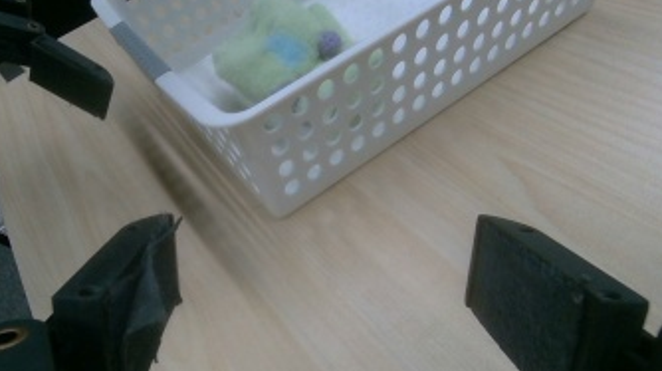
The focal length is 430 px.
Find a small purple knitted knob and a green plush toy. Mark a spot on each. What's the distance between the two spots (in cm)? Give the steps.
Small purple knitted knob: at (328, 38), depth ≈ 26.0 cm
Green plush toy: at (294, 36), depth ≈ 26.0 cm
Gap in the image plane ≈ 2.0 cm
Depth gap = 26.0 - 26.0 = 0.0 cm
Total distance = √(gap in the image plane² + depth gap²) = √(2.0² + 0.0²) = 2.0 cm
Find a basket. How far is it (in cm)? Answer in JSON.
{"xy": [442, 26], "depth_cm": 21.2}
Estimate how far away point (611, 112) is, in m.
0.24
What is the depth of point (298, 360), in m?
0.20
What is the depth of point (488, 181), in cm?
22.9
